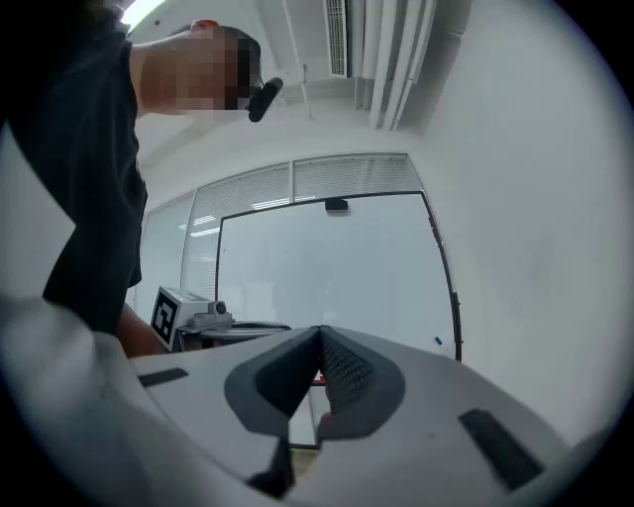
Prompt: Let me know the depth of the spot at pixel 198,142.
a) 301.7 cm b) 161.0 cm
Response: b

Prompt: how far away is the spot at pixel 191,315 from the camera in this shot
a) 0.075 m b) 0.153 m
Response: b

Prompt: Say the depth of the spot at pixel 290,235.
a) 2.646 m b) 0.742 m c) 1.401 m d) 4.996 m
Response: b

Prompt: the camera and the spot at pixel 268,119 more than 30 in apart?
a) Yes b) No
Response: a

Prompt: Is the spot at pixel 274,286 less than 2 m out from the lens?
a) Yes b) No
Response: a

